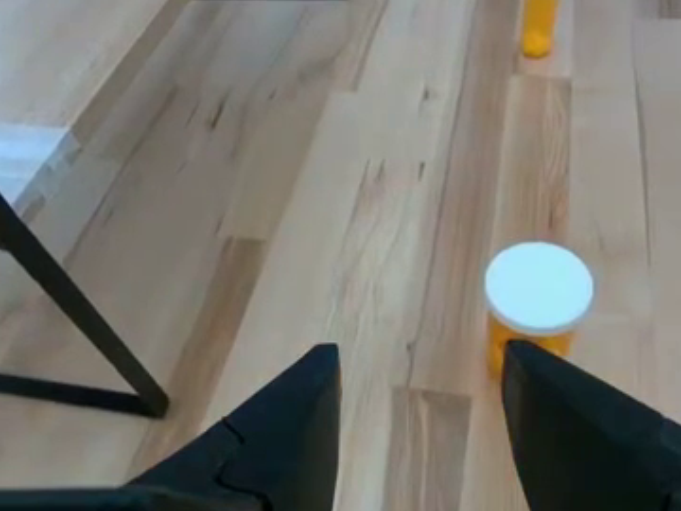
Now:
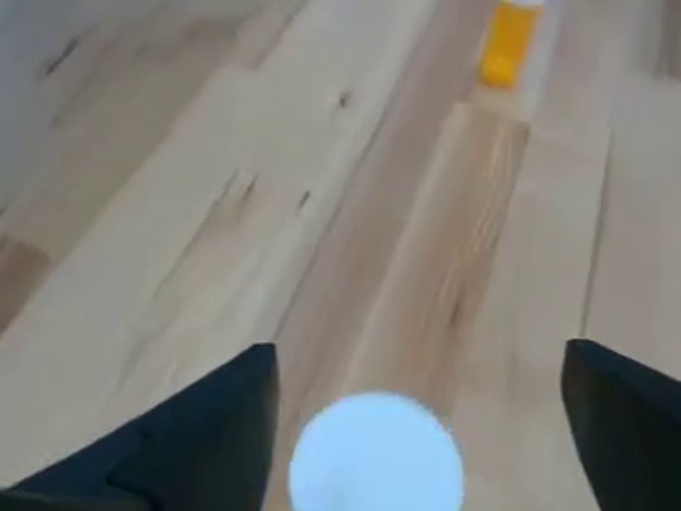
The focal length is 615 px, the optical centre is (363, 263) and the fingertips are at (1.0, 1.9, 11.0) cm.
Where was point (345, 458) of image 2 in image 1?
[518, 278]
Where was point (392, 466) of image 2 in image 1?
[547, 277]
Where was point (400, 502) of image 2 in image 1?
[557, 293]
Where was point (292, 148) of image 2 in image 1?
[401, 136]
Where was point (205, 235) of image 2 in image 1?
[361, 205]
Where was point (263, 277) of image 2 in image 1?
[411, 223]
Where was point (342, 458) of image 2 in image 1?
[516, 278]
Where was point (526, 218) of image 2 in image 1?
[585, 145]
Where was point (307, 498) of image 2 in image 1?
[498, 295]
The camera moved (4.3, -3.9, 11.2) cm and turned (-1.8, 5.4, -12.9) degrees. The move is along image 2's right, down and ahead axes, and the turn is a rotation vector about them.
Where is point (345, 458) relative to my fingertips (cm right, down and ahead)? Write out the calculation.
Match in image 1: (518, 278)
Lens distortion: small
Without the rotation = (518, 278) rotated by (1.8, -5.4, 12.9) degrees = (453, 286)
Disparity in y = 286 - 458 = -172 px
Pixels from centre = 286 - 263 = 23 px
Depth = (focal length * move down - pixels from centre * move ahead) / disparity = (615 * (-3.9) - 23 * 11.2) / (-172) = (-2398.5 - 257.6) / (-172) = -2656.1 / (-172) = 15.4 cm
Right of the camera = (x - centre x) * depth / focal length = (345 - 363) * 15.4 / 615 = -0.5 cm
Down from the camera = (y - centre y) * depth / focal length = (458 - 263) * 15.4 / 615 = 4.9 cm
Offset = (right, down, depth) - fingertips = (-0.5, 4.9, 15.4) - (1.0, 1.9, 11.0) = (-1.5, 3.0, 4.4) cm
Between the fingers? no
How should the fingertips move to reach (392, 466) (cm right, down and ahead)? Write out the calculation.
Match in image 1: (547, 277)
Lens distortion: small
Without the rotation = (547, 277) rotated by (1.8, -5.4, 12.9) degrees = (480, 291)
Disparity in y = 291 - 466 = -175 px
Pixels from centre = 291 - 263 = 28 px
Depth = (focal length * move down - pixels from centre * move ahead) / disparity = (615 * (-3.9) - 28 * 11.2) / (-175) = (-2398.5 - 313.6) / (-175) = -2712.1 / (-175) = 15.5 cm
Right of the camera = (x - centre x) * depth / focal length = (392 - 363) * 15.5 / 615 = 0.7 cm
Down from the camera = (y - centre y) * depth / focal length = (466 - 263) * 15.5 / 615 = 5.1 cm
Offset = (right, down, depth) - fingertips = (0.7, 5.1, 15.5) - (1.0, 1.9, 11.0) = (-0.3, 3.2, 4.5) cm
Between the fingers? no
